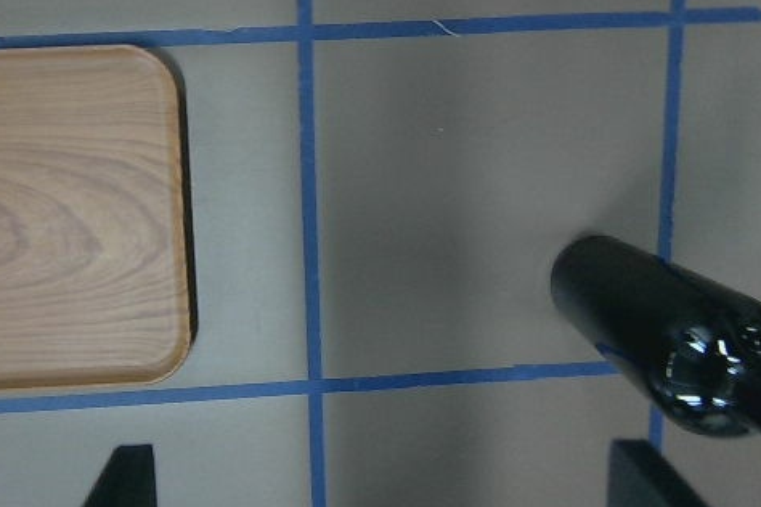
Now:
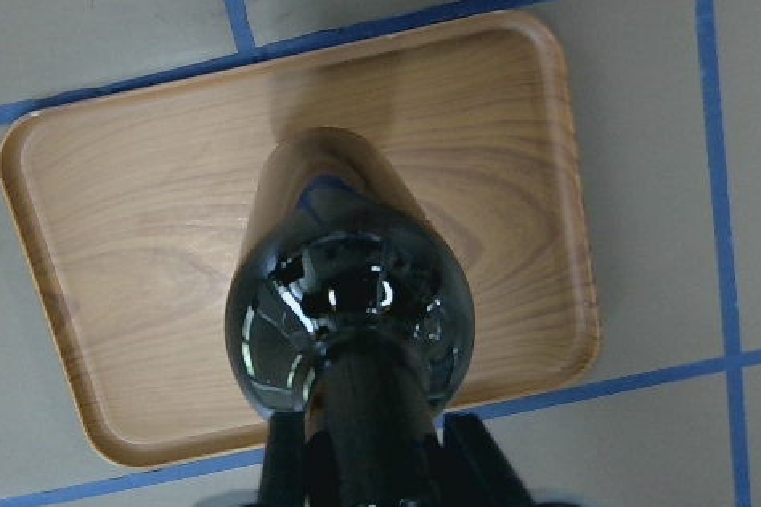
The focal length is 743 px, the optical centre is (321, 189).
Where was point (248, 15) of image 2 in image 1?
out of view
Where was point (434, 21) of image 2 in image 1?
[79, 45]
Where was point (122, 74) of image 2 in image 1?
out of view
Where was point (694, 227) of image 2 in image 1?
[287, 260]
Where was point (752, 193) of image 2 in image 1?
[337, 239]
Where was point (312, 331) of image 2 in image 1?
out of view
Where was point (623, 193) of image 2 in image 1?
[228, 220]
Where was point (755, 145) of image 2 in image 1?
[341, 198]
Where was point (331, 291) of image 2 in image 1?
out of view
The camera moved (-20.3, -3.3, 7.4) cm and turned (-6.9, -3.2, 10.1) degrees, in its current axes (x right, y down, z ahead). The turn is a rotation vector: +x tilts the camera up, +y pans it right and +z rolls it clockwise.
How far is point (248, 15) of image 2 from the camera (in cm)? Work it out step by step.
In image 1: out of view, so can't triangulate
Depth by eye ≈ 38.5 cm
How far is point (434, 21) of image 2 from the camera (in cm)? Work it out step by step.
In image 1: (79, 45)
Lens distortion: small
Without the rotation = (79, 45) rotated by (6.9, 3.2, -10.1) degrees = (89, -4)
Disparity in x = 89 - 434 = -345 px
Pixels from centre = 89 - 321 = -232 px
Depth = (focal length · move right - pixels from centre · move ahead) / disparity = (743 · (-20.3) - (-232) · 7.4) / (-345) = (-15082.9 - (-1716.8)) / (-345) = -13366.1 / (-345) = 38.7 cm
